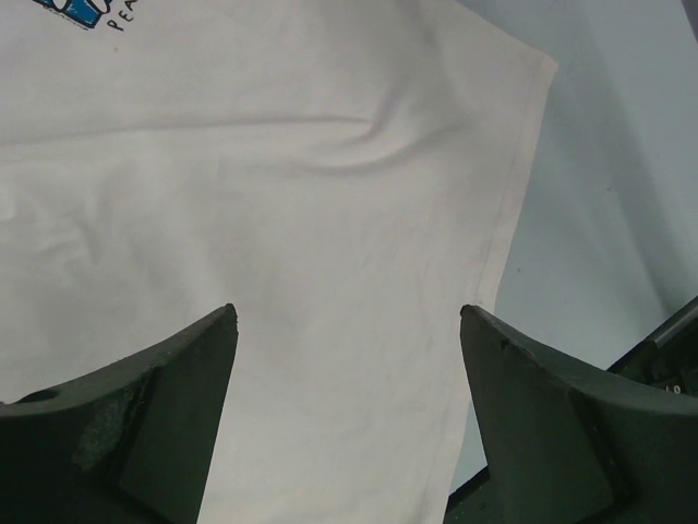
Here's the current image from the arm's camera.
Pick the nearer of the surface at [98, 147] and the surface at [397, 283].
surface at [98, 147]

Is the distance from the camera to the surface at [392, 352] greater than the distance to the surface at [46, 88]? Write 1 for yes and 0 for no.
1

Using depth, how far is the surface at [21, 37] from the surface at [98, 147]? Use mm.
79

How far from the camera would you say the surface at [241, 166] is? Use mm.
314

How far is the surface at [21, 37] from me, looking through this camera? Use mm.
268

Is the surface at [122, 159] nearer than 400 mm to the camera or not? Write 1 for yes and 0 for no.
1

